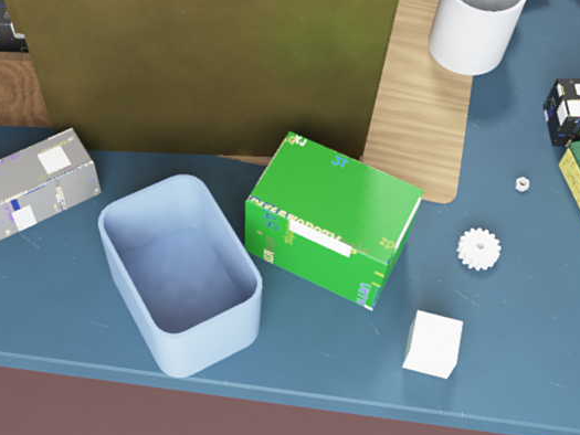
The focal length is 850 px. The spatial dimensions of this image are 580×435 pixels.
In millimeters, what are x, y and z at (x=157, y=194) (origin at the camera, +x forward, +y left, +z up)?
(614, 96, 16)

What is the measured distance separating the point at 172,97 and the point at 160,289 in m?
0.147

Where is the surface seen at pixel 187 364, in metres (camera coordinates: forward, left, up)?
(0.593, 0.072, -0.104)

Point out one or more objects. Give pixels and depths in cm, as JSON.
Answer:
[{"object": "bin", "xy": [182, 274], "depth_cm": 65.0}, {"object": "mug", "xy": [468, 28], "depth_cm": 72.3}, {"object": "cube", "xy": [432, 345], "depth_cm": 60.0}]

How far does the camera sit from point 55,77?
2.052ft

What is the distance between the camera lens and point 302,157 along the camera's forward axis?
62.4 cm

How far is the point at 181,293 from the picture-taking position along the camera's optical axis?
0.642m

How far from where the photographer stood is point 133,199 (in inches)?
23.70

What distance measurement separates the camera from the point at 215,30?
1.909 feet

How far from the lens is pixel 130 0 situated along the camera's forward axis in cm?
55.8

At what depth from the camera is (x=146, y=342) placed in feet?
2.045

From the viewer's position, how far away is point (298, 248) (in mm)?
623
